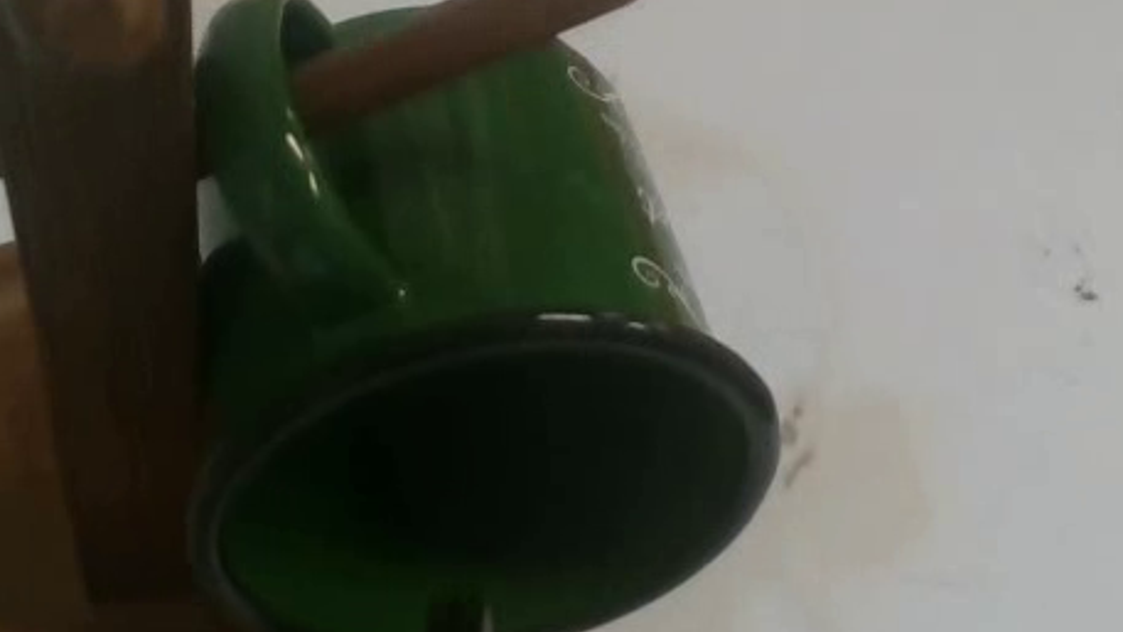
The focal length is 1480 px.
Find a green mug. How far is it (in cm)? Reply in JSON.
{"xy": [460, 451], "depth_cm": 27.1}
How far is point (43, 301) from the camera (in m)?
0.21
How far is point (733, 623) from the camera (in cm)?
32.9
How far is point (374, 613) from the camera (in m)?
0.25
